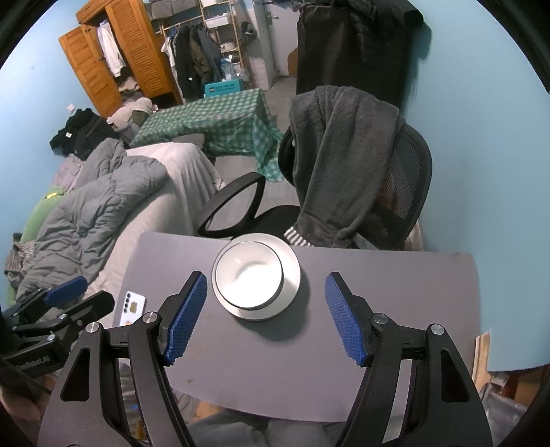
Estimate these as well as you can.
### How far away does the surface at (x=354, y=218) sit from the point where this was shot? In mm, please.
I'd say 549 millimeters.

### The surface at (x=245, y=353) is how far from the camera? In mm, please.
Looks like 352 millimeters.

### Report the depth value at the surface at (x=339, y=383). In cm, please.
About 29.6 centimeters from the camera.

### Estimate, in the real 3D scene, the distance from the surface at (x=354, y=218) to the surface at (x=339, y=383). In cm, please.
Looks like 41.3 centimeters.

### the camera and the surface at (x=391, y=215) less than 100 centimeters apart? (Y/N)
Y

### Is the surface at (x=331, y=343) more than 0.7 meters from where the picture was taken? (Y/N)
N

